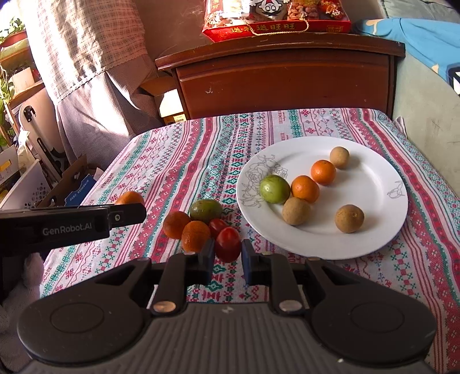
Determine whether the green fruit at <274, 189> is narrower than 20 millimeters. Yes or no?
no
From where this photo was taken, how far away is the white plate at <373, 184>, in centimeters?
about 21.4 centimeters
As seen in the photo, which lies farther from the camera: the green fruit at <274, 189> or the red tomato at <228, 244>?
the green fruit
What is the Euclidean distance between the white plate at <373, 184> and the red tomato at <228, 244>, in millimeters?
about 198 millimeters
